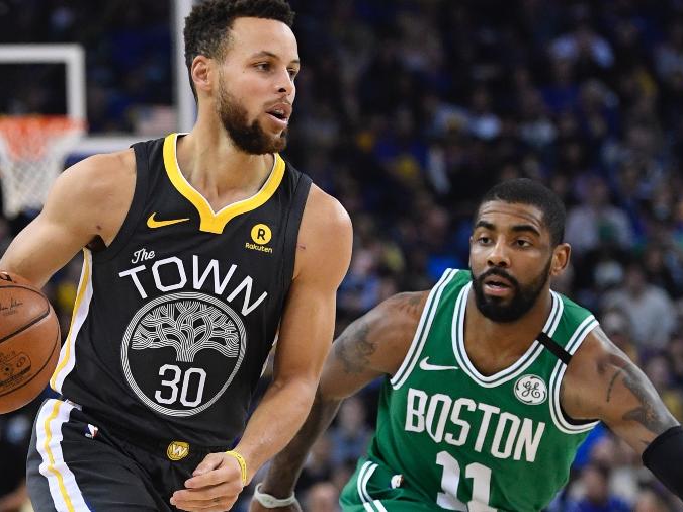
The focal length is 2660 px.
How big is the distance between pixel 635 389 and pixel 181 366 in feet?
5.77

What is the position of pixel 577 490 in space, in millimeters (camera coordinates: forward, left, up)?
(19448, -1719, -1709)

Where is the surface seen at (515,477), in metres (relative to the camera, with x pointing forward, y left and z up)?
(9.35, -0.61, -0.78)

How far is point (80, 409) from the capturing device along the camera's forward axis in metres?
8.06

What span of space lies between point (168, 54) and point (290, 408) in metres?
20.6

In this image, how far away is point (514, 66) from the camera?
3132 centimetres

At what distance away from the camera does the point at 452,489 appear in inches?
368

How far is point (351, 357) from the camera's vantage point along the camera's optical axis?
31.4ft

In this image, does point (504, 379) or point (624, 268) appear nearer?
point (504, 379)

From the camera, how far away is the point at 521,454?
9.29 metres

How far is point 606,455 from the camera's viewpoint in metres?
19.5

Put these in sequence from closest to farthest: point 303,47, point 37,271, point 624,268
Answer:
point 37,271
point 624,268
point 303,47

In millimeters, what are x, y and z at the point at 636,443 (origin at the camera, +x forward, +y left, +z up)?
(8833, -978, -622)

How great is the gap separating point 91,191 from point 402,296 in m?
2.10

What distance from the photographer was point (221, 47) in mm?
8260

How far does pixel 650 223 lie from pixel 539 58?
15.4 ft

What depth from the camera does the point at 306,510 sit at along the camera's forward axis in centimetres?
1883

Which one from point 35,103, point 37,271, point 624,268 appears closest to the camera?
point 37,271

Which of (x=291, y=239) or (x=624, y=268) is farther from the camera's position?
(x=624, y=268)

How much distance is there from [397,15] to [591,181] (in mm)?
5018

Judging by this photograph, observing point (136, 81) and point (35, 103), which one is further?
point (136, 81)

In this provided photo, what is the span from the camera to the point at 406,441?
956 cm

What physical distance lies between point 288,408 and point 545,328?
1.59 m
